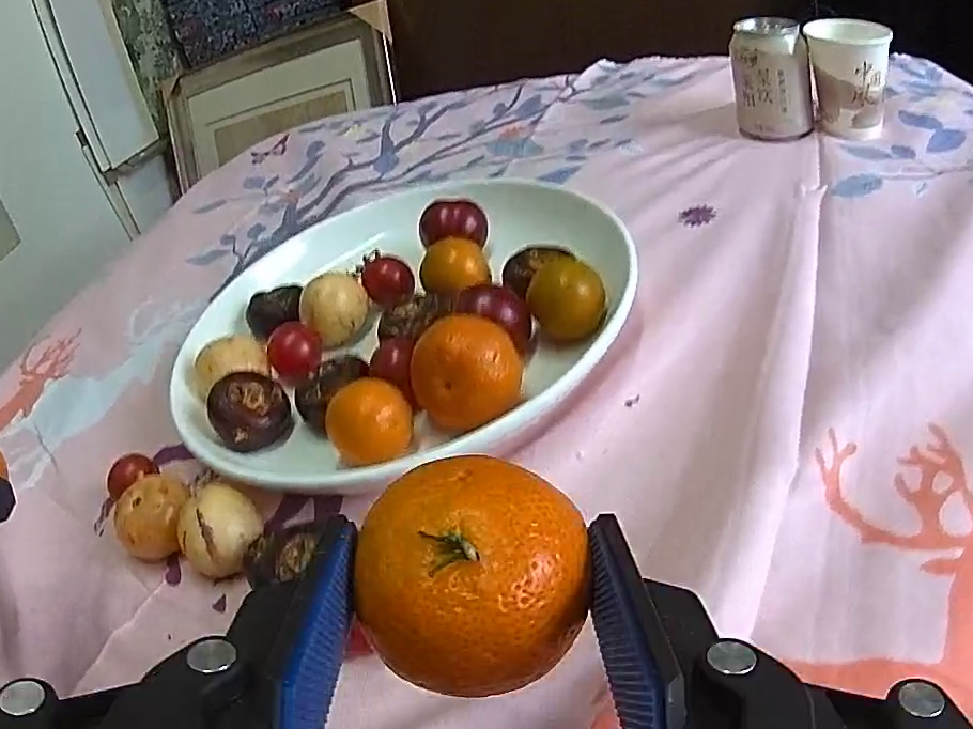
How wide is the mandarin @ x=472, y=574 where the fingers would close on it?
[A] 6.6 cm
[B] 4.0 cm
B

What's the depth to the mandarin @ x=472, y=574?
[A] 20.0 cm
[B] 39.7 cm
[C] 10.1 cm
[D] 5.1 cm
C

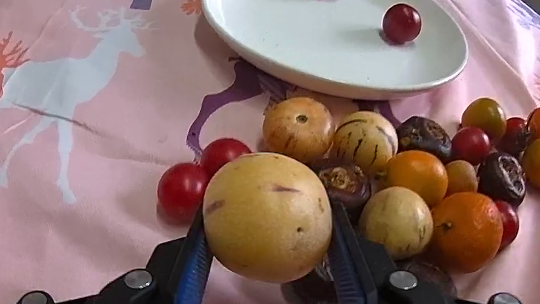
How wide is the pale yellow round fruit @ x=267, y=216 where the fingers would close on it?
[A] 1.4 cm
[B] 0.8 cm
[C] 3.8 cm
[D] 2.3 cm
C

What's the depth to the white oval plate @ x=275, y=35?
[A] 70.1 cm
[B] 31.1 cm
[C] 46.7 cm
B

